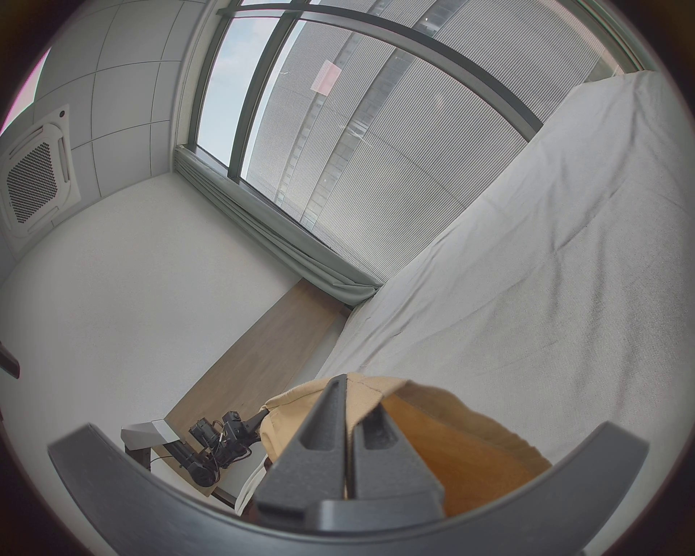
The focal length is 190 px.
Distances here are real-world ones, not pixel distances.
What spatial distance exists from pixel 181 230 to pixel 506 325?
1.928m

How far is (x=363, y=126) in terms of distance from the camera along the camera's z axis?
35.65 inches

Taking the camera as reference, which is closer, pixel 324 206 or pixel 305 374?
pixel 305 374

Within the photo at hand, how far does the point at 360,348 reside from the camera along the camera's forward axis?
73.8 centimetres

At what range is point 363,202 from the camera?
1160 mm

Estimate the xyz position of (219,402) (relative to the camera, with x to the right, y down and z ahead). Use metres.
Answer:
(-0.638, 0.620, 0.717)

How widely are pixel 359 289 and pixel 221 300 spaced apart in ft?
3.041

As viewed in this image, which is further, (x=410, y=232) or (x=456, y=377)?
(x=410, y=232)

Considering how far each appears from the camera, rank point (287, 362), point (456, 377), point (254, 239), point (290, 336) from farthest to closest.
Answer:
point (254, 239)
point (290, 336)
point (287, 362)
point (456, 377)

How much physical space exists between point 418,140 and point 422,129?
6.4cm

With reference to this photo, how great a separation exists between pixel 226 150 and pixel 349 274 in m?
1.676

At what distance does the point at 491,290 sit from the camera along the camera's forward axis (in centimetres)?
32.6

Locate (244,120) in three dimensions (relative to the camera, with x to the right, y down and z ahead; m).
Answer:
(-0.812, -1.253, 1.091)

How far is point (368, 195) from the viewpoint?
1120 millimetres

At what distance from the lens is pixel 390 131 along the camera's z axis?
0.867 metres

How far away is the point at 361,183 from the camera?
109.7 centimetres

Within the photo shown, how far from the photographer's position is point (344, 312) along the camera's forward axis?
1.478 metres

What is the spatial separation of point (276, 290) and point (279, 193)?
0.783m

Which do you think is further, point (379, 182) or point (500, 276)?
point (379, 182)

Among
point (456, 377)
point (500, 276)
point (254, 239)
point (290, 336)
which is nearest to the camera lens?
point (456, 377)

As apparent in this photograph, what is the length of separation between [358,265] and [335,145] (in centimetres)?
84.9

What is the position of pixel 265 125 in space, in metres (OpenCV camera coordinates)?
(-0.629, -1.179, 1.119)

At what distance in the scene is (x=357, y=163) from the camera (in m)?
1.040
